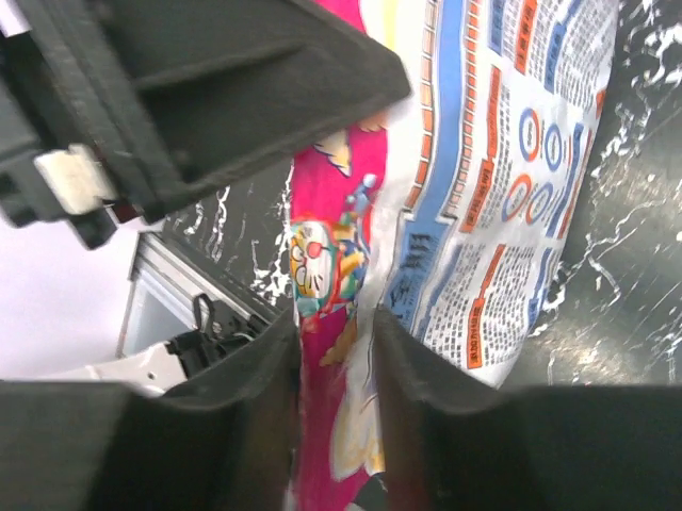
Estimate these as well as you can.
Looking at the point at (310, 114) and the point at (390, 390), what sits nearer the lens is the point at (390, 390).
Of the point at (606, 228) and the point at (234, 65), the one nearer the lens is the point at (234, 65).
Relative to the camera, the point at (218, 188) sits at a depth of 3.5 inches.
The scene depth at the point at (665, 240) is 12.4 inches.
From where the picture was taken, the point at (329, 56) is about 4.3 inches away.
The straight-line distance between the point at (606, 228) and the point at (329, 56) is 12.5 inches.
